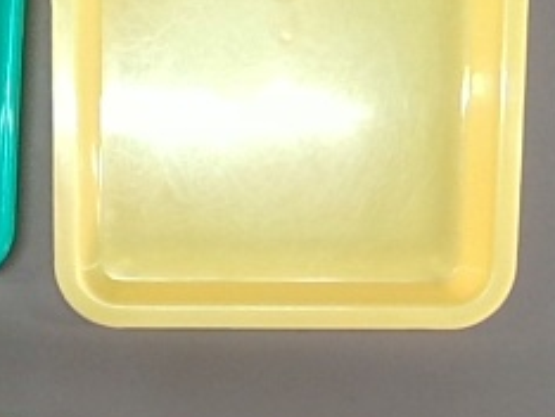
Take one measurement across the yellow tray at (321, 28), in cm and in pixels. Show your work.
True span ≈ 26.2 cm
Edges: (55, 28), (525, 28)
Span in pixels = 525 − 55 = 470 px
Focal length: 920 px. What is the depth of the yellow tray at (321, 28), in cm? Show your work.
Distance = focal length × true span / span in pixels = 920 × 26.2 / 470 = 51.3 cm
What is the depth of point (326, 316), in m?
0.532
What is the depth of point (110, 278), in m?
0.543
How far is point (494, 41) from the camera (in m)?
0.520
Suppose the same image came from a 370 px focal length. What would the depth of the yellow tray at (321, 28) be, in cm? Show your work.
Distance = focal length × true span / span in pixels = 370 × 26.2 / 470 = 20.6 cm
